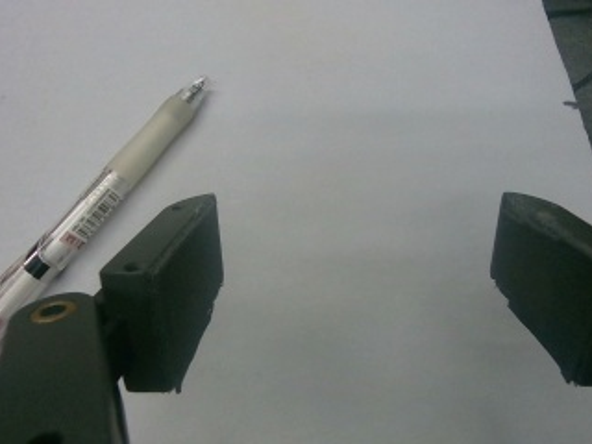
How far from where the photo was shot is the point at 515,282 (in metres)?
0.085

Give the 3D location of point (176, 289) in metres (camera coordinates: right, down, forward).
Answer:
(-0.023, 0.013, 0.081)

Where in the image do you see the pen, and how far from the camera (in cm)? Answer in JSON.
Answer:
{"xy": [76, 228], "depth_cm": 14.5}

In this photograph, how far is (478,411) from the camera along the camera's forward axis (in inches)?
4.22

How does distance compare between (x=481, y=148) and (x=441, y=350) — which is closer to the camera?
(x=441, y=350)

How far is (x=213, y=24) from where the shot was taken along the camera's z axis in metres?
0.200

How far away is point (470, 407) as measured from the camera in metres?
0.108

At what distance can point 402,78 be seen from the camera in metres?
0.166

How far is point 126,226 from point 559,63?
0.185 metres

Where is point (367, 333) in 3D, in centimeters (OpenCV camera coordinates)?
(2.2, 3.4, 12.2)

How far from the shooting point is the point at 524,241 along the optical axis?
0.080 meters

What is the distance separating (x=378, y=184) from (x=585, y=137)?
0.263 ft

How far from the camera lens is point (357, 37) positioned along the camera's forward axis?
7.14 inches

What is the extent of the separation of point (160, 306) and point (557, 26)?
130.7 centimetres

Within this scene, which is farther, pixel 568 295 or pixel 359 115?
pixel 359 115

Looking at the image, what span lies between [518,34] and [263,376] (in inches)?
6.90

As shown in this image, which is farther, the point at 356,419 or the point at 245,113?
the point at 245,113

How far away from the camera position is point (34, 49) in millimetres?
209
